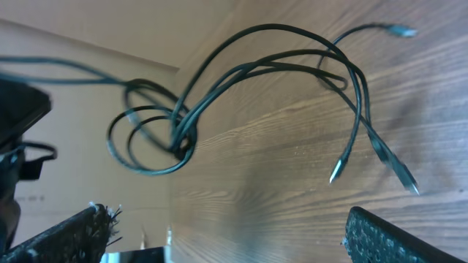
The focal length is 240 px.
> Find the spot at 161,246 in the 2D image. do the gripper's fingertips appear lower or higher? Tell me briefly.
In the 2D image, the gripper's fingertips appear higher than the spot at 161,246.
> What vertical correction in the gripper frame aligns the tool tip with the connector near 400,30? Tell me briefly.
It's 62 mm up.
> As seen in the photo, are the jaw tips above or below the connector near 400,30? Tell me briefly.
The jaw tips appear below the connector near 400,30 in the photo.
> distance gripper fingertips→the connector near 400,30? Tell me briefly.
About 353 mm straight-line.
